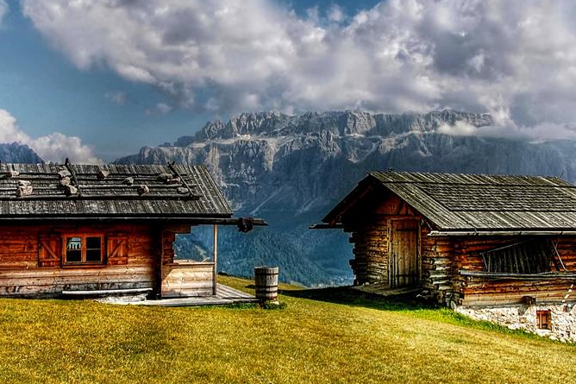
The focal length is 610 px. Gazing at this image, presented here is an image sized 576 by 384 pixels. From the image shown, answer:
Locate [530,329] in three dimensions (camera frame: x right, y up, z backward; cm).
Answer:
(1143, -646, -2905)

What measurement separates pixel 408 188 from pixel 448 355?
14.4m

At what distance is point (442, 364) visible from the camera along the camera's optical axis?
15626 mm

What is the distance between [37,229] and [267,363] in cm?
1248

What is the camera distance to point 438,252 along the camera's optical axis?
27419mm

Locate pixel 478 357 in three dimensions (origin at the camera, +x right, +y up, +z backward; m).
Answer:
(5.23, -4.54, -16.88)

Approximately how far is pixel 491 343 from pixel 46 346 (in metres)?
13.4

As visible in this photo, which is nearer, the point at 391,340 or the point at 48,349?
the point at 48,349

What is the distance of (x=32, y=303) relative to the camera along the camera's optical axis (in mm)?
19759

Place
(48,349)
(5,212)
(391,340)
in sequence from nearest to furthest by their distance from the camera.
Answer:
(48,349) → (391,340) → (5,212)

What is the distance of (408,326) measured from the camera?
21.1m

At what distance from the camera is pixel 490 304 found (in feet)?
91.7

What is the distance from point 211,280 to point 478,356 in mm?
11581

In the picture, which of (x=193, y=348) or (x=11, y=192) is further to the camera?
(x=11, y=192)

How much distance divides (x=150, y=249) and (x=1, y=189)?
20.1 ft

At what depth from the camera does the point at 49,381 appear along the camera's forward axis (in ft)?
39.4

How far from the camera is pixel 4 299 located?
66.5ft

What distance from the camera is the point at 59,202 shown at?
2324 centimetres

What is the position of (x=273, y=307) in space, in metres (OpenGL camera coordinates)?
(-0.53, -4.31, -22.81)

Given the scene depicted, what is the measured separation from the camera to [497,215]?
2905 cm

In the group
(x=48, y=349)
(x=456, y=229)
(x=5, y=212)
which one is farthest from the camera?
(x=456, y=229)

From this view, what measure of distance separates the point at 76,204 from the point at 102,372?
11705 millimetres

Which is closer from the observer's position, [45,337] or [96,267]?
[45,337]
